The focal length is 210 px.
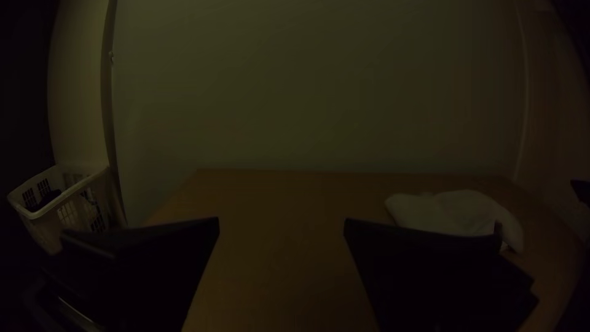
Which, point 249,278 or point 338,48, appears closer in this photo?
point 249,278

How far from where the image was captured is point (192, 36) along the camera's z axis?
17.76 inches

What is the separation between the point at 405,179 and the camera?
52.5 centimetres

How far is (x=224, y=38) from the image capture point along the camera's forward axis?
1.503 ft

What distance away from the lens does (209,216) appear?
0.359m

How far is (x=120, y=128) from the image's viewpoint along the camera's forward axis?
540 mm

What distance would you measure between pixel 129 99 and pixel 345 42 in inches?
25.32

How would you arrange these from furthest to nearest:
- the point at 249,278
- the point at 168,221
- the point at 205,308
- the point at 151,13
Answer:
1. the point at 151,13
2. the point at 168,221
3. the point at 249,278
4. the point at 205,308

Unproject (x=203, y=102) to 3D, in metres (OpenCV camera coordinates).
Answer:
(-0.207, -0.176, 0.520)

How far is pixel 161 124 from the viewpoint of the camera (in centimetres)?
53.8

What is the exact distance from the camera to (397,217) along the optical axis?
326mm

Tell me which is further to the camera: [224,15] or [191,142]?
[191,142]

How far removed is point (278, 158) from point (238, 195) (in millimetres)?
182

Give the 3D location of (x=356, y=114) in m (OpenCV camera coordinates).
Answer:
(0.197, -0.143, 0.528)

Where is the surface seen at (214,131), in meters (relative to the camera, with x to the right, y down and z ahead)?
(-0.180, -0.100, 0.548)

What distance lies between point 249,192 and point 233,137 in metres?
0.182

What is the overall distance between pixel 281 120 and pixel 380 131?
0.276 m

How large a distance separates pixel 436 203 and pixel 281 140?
406mm

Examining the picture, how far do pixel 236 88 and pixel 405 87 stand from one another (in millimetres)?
465

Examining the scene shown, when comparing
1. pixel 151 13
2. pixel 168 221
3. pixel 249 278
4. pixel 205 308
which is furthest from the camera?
pixel 151 13

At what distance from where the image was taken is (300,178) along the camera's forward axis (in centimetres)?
53.0

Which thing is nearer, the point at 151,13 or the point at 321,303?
the point at 321,303

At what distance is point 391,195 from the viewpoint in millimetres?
440
